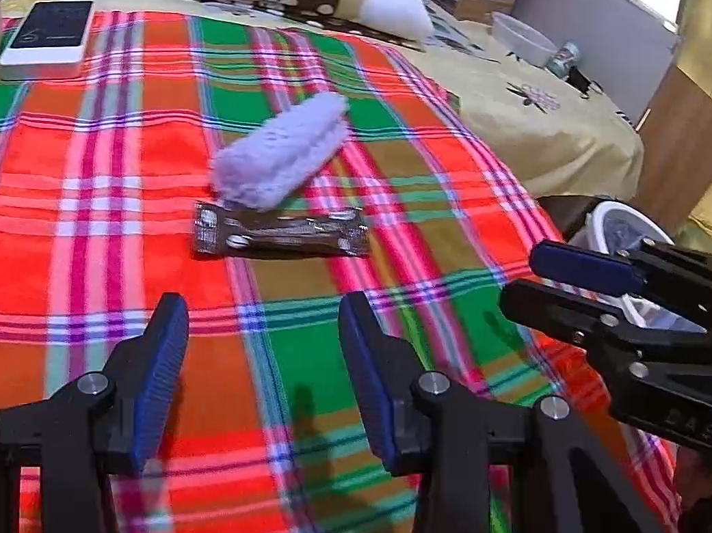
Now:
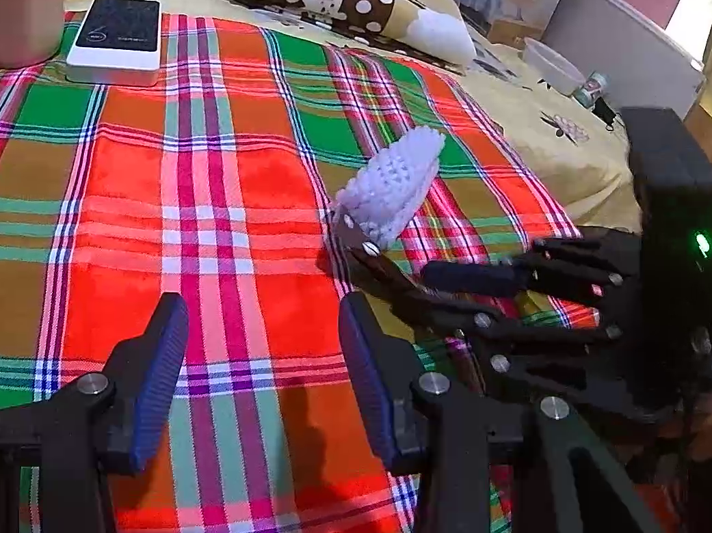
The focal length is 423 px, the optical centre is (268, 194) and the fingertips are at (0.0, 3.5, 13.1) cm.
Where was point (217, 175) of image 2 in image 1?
[120, 149]
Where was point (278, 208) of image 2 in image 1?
[172, 175]
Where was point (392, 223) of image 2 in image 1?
[273, 183]
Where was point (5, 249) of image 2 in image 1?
out of view
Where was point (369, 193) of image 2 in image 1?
[239, 156]
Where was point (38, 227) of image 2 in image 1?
out of view
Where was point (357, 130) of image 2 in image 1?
[271, 100]
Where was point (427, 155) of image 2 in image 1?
[321, 118]
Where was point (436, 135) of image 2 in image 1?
[339, 99]
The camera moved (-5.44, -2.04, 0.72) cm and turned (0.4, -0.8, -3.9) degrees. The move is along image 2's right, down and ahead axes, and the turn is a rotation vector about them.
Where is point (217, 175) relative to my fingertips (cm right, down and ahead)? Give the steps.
Match in image 1: (120, 149)
Lens distortion: too large to triangulate
Estimated depth ≈ 23.1 cm
Right of the camera = (x - centre x) * depth / focal length = (217 - 268) * 23.1 / 423 = -2.8 cm
Down from the camera = (y - centre y) * depth / focal length = (175 - 194) * 23.1 / 423 = -1.0 cm
From the fingertips = (right, down, depth) - fingertips = (-2.8, -1.0, 23.1) - (0.0, 3.5, 13.1) = (-2.8, -4.5, 10.0) cm
Would closing now pinch that exact spot? no
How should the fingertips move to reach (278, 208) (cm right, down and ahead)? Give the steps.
Match in image 1: (172, 175)
Lens distortion: small
With the camera's turn undone = (172, 175) rotated by (-0.4, 0.8, 3.9) degrees = (180, 172)
Shift in x = 180 - 278 = -98 px
Pixels from centre = 180 - 268 = -88 px
Depth = (focal length * move right - pixels from centre * move ahead) / shift = (423 * (-5.44) - (-88) * 0.72) / (-98) = (-2301.12 - (-63.36)) / (-98) = -2237.76 / (-98) = 22.8 cm
Right of the camera = (x - centre x) * depth / focal length = (278 - 268) * 22.8 / 423 = 0.5 cm
Down from the camera = (y - centre y) * depth / focal length = (208 - 194) * 22.8 / 423 = 0.8 cm
From the fingertips = (right, down, depth) - fingertips = (0.5, 0.8, 22.8) - (0.0, 3.5, 13.1) = (0.5, -2.7, 9.7) cm
Would closing now pinch that exact spot? no
